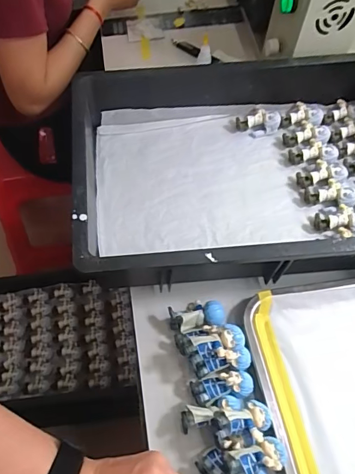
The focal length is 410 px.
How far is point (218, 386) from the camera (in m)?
0.418
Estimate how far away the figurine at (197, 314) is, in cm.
47.9
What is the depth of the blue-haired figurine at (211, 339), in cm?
44.4
